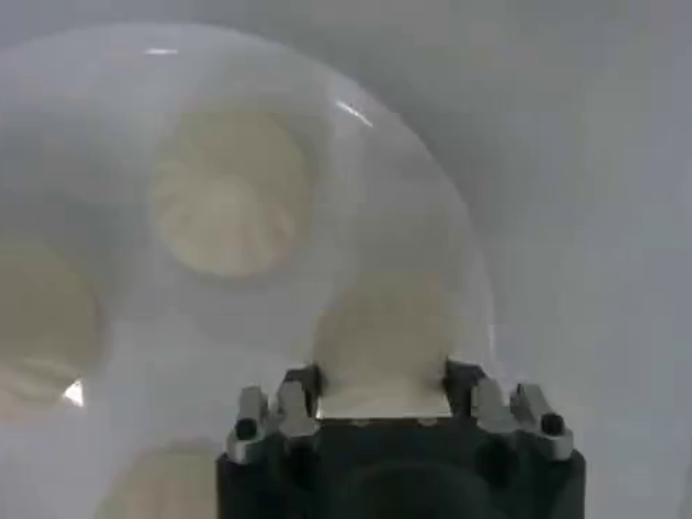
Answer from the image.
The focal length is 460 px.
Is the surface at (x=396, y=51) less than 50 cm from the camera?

yes

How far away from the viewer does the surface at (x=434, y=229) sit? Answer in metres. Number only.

0.250

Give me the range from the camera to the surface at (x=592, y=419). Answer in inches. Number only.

11.6

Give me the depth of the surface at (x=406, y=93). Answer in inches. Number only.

10.0

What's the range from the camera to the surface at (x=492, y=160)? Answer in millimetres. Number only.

269

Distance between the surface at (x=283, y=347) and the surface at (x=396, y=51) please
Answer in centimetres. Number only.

17.1

